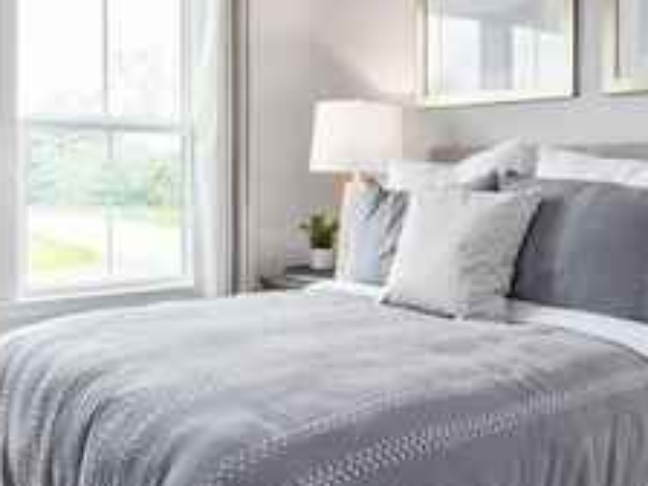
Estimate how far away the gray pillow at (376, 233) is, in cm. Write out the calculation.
Endpoints: (378, 182), (356, 283)
Actual size ≈ 36.5 cm
Size in pixels = √((378 - 356)² + (283 - 182)²) = 103 px
Focal length ≈ 850 px
Distance = focal length × actual size / size in pixels = 850 × 36.5 / 103 = 301.2 cm
